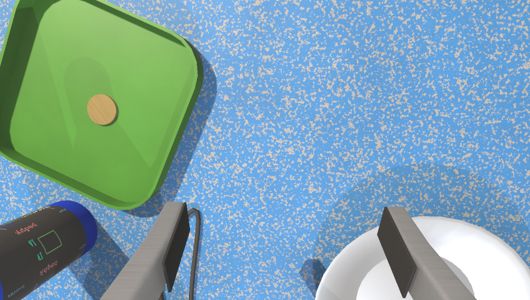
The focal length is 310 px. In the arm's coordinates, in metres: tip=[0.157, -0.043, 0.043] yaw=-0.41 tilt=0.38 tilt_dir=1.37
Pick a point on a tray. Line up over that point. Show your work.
Tray: pixel (82, 67)
Spot straight below the gripper: (287, 176)
Offset right in the image ≈ -0.165 m
Offset up in the image ≈ 0.083 m
Image right, in the arm's axes = (cos(yaw), sin(yaw)) = (cos(-0.41), sin(-0.41)) = (0.917, -0.399)
Image up, in the arm's axes = (-sin(yaw), cos(yaw)) = (0.399, 0.917)
Move = offset right · image right + offset up · image up = -0.165 · (0.917, -0.399) + 0.083 · (0.399, 0.917) = (-0.118, 0.142) m
Target = tip + move = (0.157, -0.043) + (-0.118, 0.142) = (0.039, 0.099) m
Distance to move = √((-0.118)² + 0.142²) = 0.185 m
Lined up already (within 0.02 m)? 0.185 ≥ 0.02, so no
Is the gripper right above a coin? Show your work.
Coin: pixel (102, 109)
Spot straight below the gripper: (287, 176)
Offset right in the image ≈ -0.149 m
Offset up in the image ≈ 0.050 m
Image right, in the arm's axes = (cos(yaw), sin(yaw)) = (cos(-0.41), sin(-0.41)) = (0.917, -0.399)
Image up, in the arm's axes = (-sin(yaw), cos(yaw)) = (0.399, 0.917)
Move = offset right · image right + offset up · image up = -0.149 · (0.917, -0.399) + 0.050 · (0.399, 0.917) = (-0.117, 0.105) m
Target = tip + move = (0.157, -0.043) + (-0.117, 0.105) = (0.040, 0.062) m
Distance to move = √((-0.117)² + 0.105²) = 0.157 m
Lined up (within 0.02 m)? 0.157 ≥ 0.02, so no
